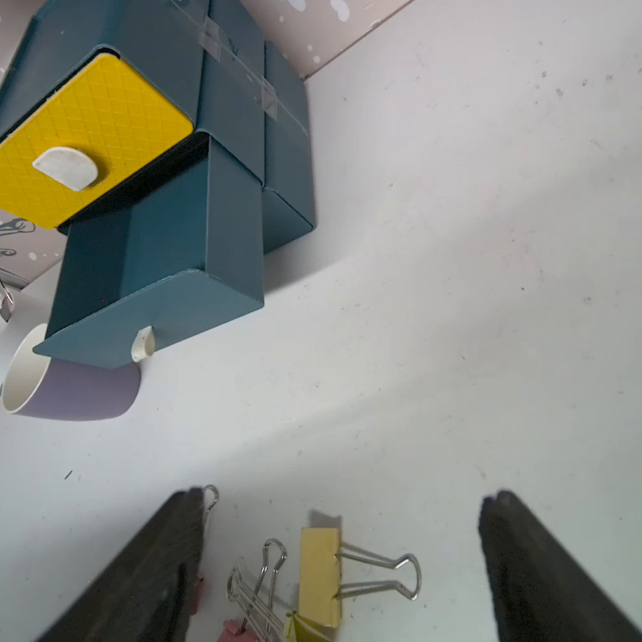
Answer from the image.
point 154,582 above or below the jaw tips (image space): below
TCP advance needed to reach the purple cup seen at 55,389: 24 centimetres
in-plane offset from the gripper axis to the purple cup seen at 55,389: 27 centimetres to the left; 18 centimetres down
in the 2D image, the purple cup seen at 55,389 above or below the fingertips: above
